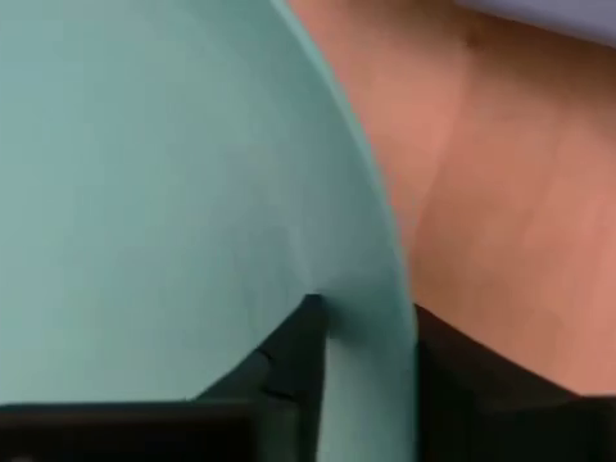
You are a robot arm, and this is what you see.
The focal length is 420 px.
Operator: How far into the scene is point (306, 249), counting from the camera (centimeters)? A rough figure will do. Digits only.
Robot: 11
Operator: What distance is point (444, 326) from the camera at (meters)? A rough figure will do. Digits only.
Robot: 0.08
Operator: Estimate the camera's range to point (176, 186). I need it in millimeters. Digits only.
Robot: 110
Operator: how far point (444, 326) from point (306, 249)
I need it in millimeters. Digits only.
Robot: 39
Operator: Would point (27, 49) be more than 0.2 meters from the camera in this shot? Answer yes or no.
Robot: no
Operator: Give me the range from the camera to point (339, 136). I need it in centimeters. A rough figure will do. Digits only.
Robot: 10
